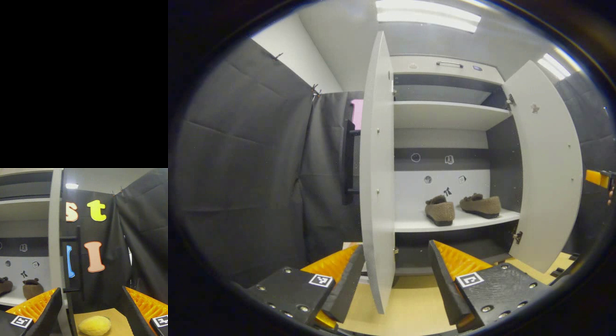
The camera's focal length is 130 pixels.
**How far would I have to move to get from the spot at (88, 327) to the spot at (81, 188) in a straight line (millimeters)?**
about 1340mm

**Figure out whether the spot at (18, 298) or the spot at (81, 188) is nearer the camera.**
the spot at (18, 298)

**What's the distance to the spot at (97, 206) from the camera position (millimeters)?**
about 1152mm

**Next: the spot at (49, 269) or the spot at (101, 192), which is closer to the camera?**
the spot at (49, 269)

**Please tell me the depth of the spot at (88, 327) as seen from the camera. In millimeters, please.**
about 627mm

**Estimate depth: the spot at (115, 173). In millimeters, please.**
about 1158mm

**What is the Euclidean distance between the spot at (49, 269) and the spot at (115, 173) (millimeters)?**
about 1355mm

